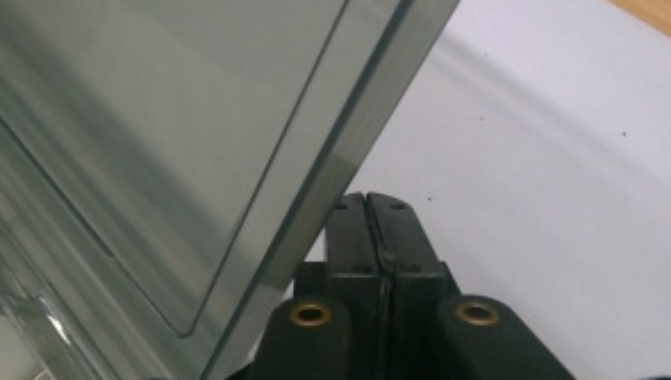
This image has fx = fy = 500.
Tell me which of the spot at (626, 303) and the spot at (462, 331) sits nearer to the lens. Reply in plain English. It's the spot at (462, 331).
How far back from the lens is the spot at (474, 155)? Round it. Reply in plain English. Looks like 7 in.
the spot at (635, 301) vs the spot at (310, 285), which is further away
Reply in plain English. The spot at (635, 301) is the farther one.
